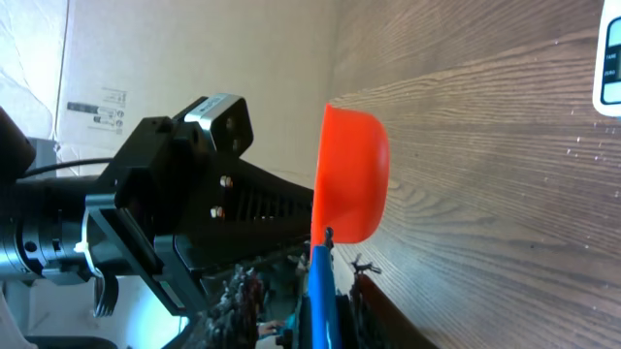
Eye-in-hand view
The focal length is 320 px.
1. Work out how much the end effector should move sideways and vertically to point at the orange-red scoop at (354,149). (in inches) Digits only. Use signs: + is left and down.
(-0.8, -1.0)
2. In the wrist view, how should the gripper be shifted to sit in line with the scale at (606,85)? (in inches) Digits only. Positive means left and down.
(-7.9, -1.5)
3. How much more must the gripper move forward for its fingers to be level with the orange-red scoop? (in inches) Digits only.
2.1
